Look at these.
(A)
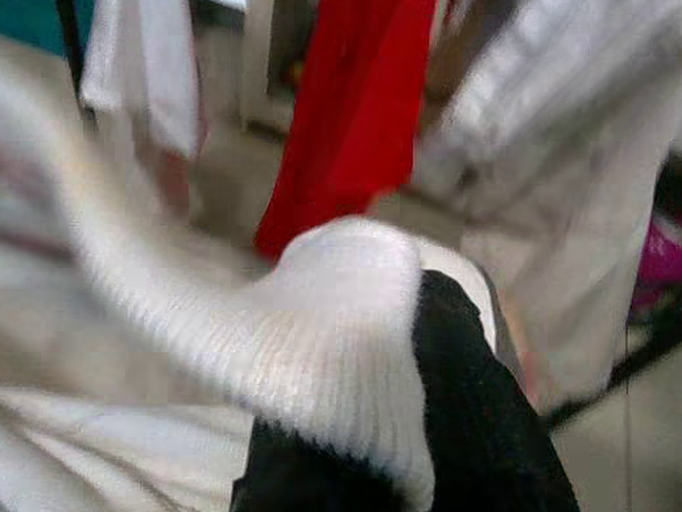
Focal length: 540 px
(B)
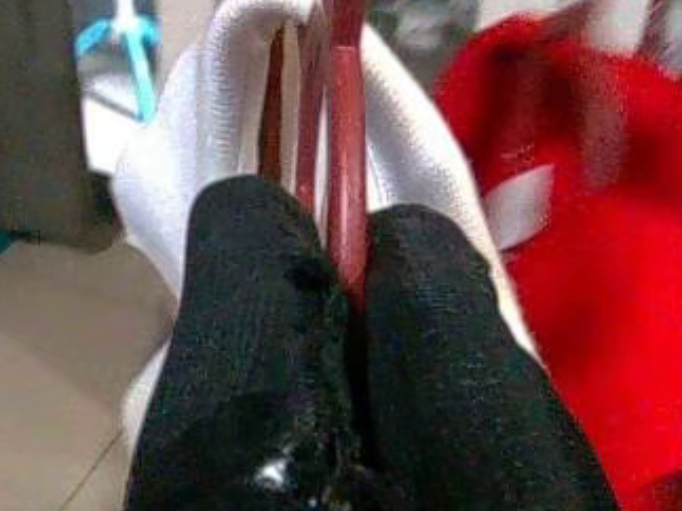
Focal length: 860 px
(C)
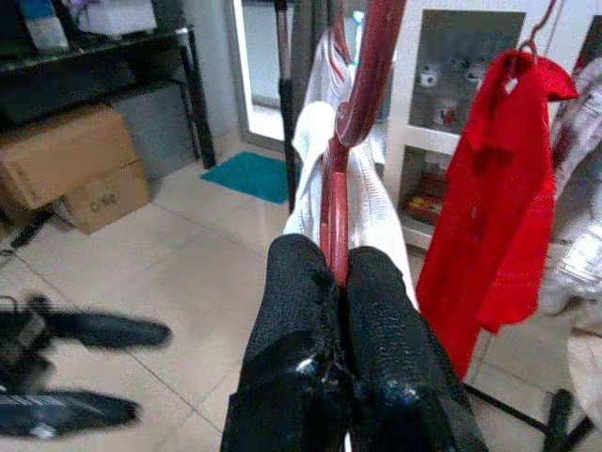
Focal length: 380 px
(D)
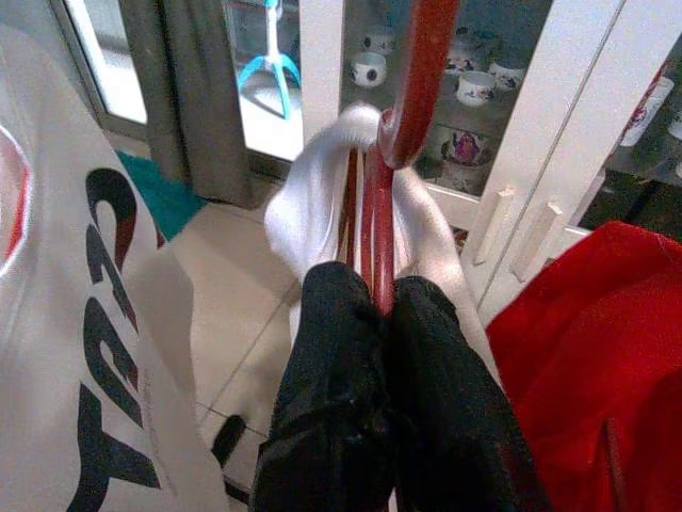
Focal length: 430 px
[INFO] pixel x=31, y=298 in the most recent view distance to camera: 7.5in
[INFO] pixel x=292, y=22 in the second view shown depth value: 5.4in
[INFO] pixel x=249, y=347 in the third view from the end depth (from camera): 2.6in
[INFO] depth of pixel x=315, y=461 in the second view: 2.4in
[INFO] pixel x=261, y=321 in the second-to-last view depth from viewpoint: 2.7in
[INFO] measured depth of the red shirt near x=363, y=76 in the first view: 16.1in
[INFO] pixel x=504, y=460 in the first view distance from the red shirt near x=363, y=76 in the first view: 15.2in
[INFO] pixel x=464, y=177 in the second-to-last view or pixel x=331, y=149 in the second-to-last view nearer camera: pixel x=331, y=149 in the second-to-last view
